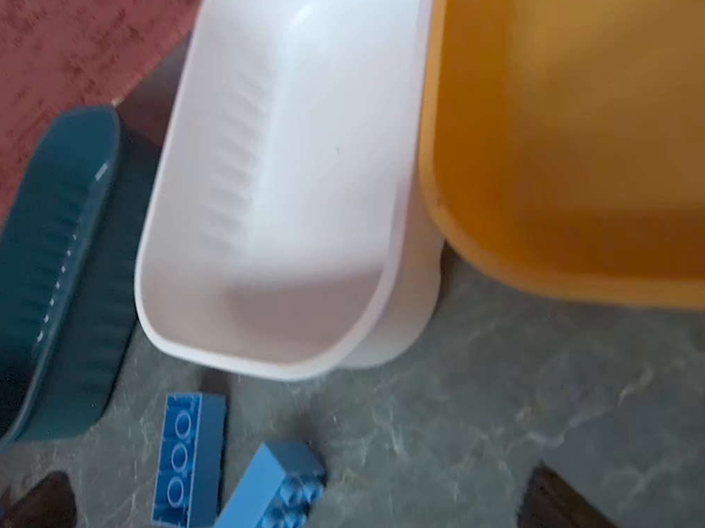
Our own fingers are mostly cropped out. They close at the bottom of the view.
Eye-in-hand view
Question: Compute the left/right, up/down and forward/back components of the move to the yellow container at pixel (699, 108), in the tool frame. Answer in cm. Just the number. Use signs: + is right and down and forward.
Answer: (15.0, -4.8, 10.8)

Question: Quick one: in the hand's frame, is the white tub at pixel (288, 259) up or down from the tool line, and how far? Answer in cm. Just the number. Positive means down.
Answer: 5.2

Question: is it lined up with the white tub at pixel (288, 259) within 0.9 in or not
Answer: no

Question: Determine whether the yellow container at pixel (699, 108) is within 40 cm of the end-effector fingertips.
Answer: yes

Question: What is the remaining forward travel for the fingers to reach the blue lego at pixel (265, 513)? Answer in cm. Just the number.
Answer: 7.4

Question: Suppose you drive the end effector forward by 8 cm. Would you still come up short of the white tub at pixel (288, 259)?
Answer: yes

